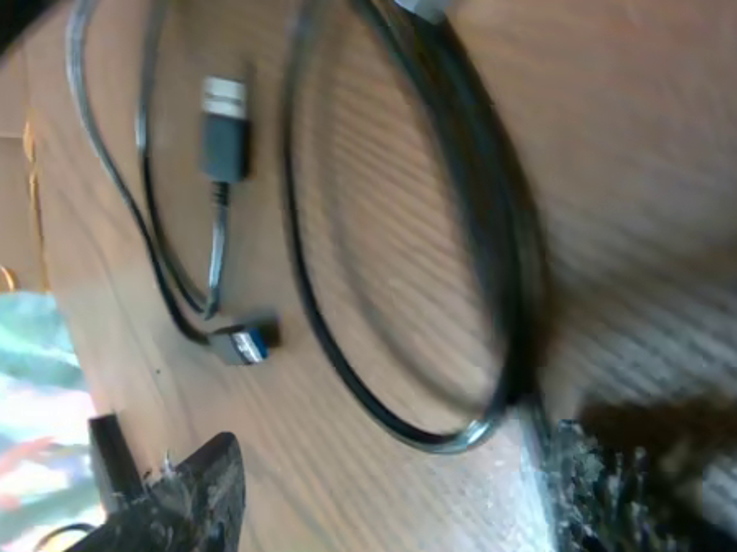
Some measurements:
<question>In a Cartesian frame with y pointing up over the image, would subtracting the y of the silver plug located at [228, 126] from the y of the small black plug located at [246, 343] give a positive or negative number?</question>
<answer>negative</answer>
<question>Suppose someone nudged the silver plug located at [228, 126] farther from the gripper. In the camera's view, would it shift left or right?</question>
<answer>left</answer>
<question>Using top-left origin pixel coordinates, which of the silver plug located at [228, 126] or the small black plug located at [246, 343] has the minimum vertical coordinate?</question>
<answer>the silver plug</answer>
